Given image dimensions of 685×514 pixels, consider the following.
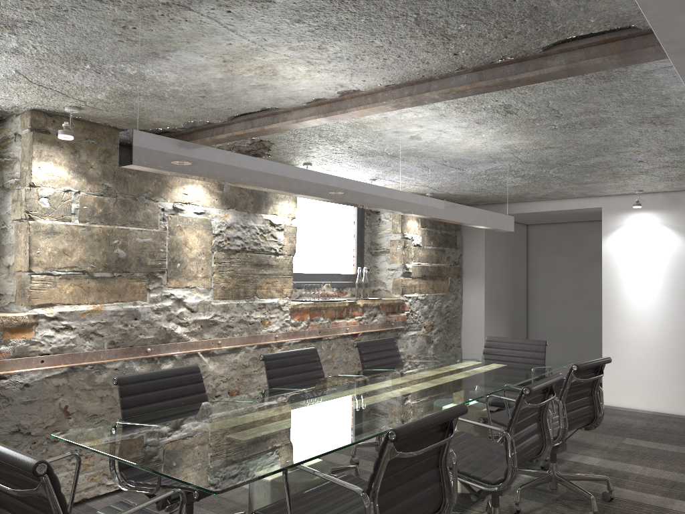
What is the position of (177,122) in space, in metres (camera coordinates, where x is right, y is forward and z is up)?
(-0.94, 3.37, 0.77)

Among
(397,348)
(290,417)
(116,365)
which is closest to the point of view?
(290,417)

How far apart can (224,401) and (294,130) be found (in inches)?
65.6

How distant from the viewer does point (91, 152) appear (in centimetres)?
337

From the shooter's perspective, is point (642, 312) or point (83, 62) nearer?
point (83, 62)

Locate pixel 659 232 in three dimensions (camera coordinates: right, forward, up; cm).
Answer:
(311, 582, 24)

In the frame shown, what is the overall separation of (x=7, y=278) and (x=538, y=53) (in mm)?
2887

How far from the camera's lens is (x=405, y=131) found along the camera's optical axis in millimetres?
3524

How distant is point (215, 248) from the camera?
161 inches

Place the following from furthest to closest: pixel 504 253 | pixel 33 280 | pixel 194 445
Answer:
pixel 504 253 > pixel 33 280 > pixel 194 445

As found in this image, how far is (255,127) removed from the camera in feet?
10.7

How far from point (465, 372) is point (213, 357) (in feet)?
5.58

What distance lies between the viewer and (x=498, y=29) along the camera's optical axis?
207cm

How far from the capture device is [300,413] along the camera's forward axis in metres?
2.49

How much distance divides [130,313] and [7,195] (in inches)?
36.7

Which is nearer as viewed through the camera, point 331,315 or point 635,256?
point 331,315

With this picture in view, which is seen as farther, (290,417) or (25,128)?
(25,128)

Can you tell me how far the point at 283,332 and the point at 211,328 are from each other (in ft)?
2.34

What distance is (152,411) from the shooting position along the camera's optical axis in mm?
2660

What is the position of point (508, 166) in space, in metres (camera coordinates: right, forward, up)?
(1.28, 4.58, 0.70)

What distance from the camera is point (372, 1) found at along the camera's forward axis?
186cm

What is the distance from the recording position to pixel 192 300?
392 cm

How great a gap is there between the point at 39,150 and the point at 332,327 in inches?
107
